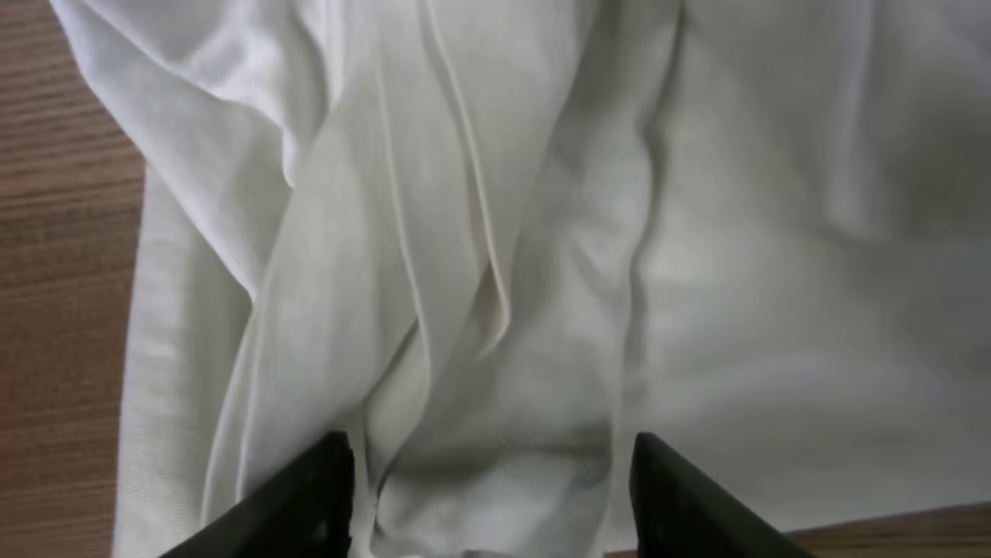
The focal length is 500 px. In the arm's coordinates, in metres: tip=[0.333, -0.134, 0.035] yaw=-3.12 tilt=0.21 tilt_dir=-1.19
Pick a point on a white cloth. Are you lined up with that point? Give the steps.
White cloth: at (709, 161)
Where the gripper would land: (503, 377)
Offset right in the image ≈ 0.047 m
Offset up in the image ≈ 0.055 m
Image right, in the arm's axes = (cos(yaw), sin(yaw)) = (cos(-3.12), sin(-3.12)) = (-1.000, -0.022)
Image up, in the arm's axes = (-sin(yaw), cos(yaw)) = (0.022, -1.000)
Move = offset right * image right + offset up * image up = 0.047 * (-1.000, -0.022) + 0.055 * (0.022, -1.000) = (-0.046, -0.056) m
Target = tip + move = (0.333, -0.134) + (-0.046, -0.056) = (0.287, -0.190) m
Length of the move = sqrt((-0.046)^2 + (-0.056)^2) = 0.072 m
Lined up (within 0.02 m)? 0.072 >= 0.02, so no
